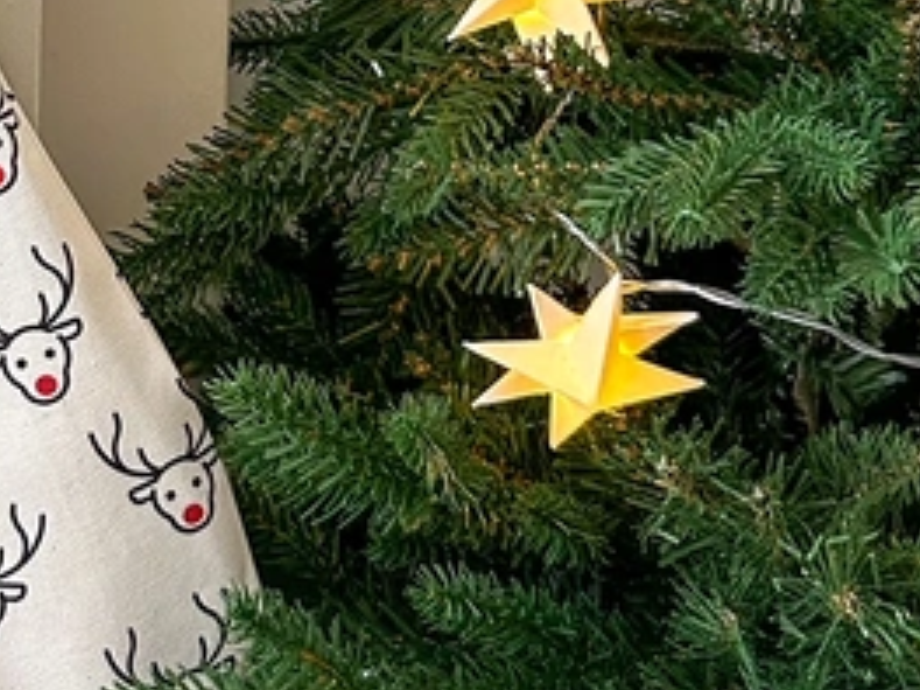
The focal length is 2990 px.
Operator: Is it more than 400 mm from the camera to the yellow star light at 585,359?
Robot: yes
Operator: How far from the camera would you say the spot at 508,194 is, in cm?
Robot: 73.6 cm
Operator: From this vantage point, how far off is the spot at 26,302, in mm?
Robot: 741 mm
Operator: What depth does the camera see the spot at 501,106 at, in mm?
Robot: 755 mm
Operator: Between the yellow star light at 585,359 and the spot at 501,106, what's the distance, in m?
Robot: 0.077 m
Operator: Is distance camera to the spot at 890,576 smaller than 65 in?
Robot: yes
